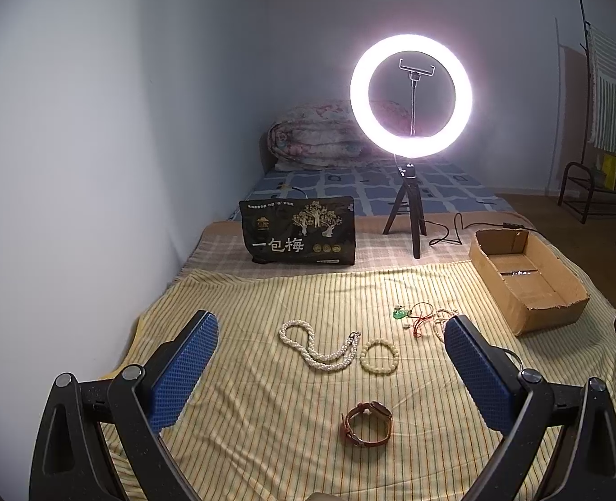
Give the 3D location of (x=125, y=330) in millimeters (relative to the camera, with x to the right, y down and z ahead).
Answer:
(-334, 148, 412)

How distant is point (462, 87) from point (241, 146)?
839 mm

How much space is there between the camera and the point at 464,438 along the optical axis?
237 mm

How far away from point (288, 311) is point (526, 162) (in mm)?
2212

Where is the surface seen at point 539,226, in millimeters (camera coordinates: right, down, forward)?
(1427, -127, 1281)

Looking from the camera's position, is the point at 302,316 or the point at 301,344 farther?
the point at 302,316

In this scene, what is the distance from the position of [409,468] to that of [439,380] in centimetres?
13.4

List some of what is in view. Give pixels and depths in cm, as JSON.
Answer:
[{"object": "watch", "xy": [367, 423], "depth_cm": 28.7}]

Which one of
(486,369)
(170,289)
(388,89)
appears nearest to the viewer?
(486,369)

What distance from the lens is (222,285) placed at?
21.54 inches

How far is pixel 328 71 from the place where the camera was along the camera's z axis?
147.6 cm

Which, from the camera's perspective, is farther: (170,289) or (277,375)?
(170,289)

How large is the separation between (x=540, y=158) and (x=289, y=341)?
236.2 centimetres

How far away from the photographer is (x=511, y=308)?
355mm

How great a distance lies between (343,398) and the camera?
0.32 m

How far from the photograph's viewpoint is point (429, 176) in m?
1.15

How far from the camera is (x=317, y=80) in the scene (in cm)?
151.4

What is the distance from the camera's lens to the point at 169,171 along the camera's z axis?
56.9 centimetres
